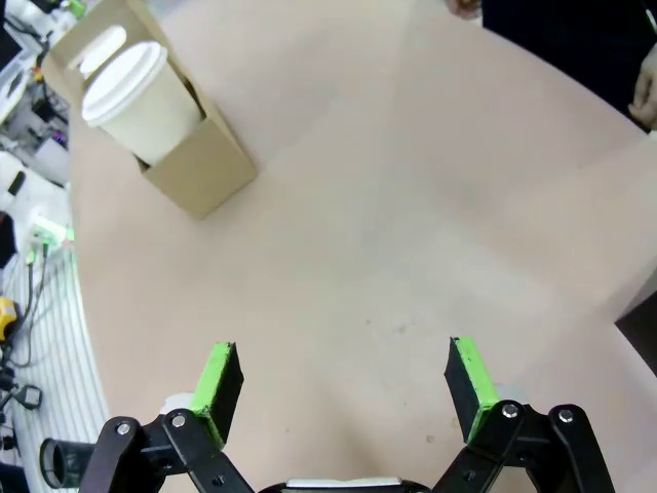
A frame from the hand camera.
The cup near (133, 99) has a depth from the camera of 254 mm.
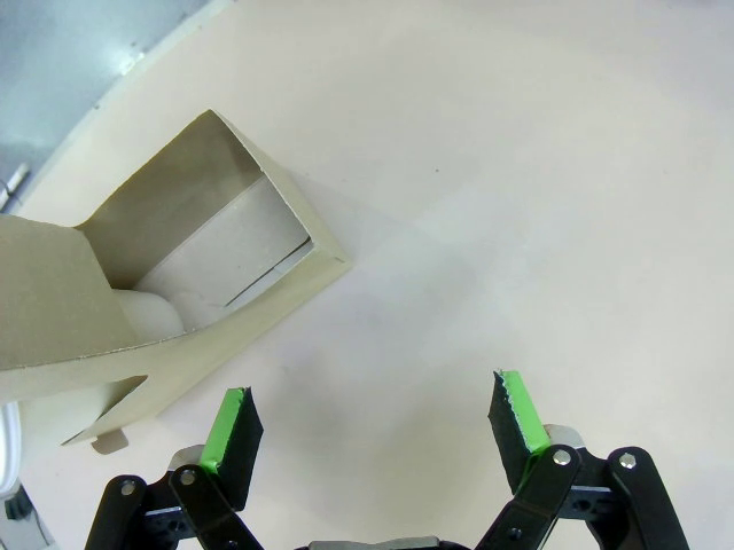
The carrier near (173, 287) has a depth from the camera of 260 mm.
